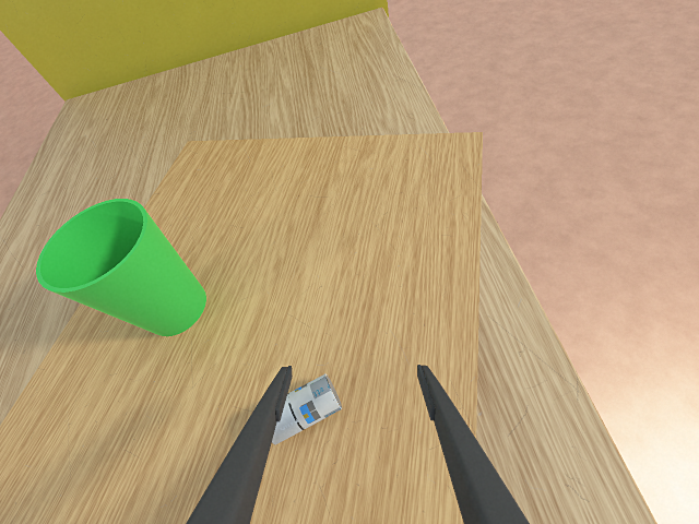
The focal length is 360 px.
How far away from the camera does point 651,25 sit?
1.478 meters

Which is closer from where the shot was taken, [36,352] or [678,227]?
[36,352]

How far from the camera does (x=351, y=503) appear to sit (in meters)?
0.224

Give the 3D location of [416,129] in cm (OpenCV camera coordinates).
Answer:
(7.7, -15.1, 41.4)

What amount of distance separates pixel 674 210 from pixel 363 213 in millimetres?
1095

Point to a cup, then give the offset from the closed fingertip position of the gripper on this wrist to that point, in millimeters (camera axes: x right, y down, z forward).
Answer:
(135, 282), offset (-149, -43, 60)

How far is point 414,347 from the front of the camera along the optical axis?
0.271m

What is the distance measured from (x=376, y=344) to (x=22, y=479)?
28.5cm

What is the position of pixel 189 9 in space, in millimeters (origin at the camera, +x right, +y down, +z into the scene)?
(-254, -402, 577)

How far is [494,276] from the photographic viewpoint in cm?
29.3

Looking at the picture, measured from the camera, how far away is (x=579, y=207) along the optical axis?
106.2cm

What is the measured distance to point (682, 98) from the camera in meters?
1.222

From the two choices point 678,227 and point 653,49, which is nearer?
point 678,227

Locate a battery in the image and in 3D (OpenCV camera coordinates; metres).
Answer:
(307, 407), at (-0.028, 0.095, 0.237)

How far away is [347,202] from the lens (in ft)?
1.207

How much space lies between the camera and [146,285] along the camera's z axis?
10.18 inches

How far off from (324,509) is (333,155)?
0.333 metres

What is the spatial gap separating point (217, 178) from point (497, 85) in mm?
1407

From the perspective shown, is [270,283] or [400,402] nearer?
[400,402]
